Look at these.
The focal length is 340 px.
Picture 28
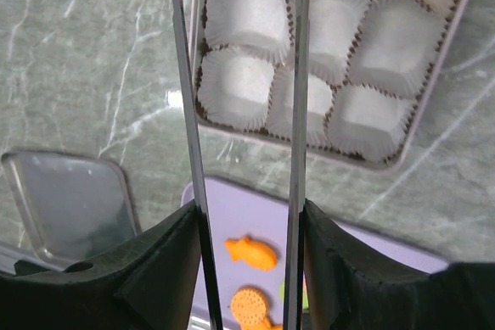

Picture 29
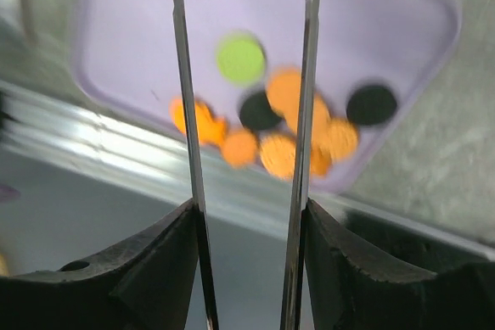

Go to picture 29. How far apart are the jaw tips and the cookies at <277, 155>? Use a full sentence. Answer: The straight-line distance between the gripper tips and the cookies at <277, 155> is 19.6 cm.
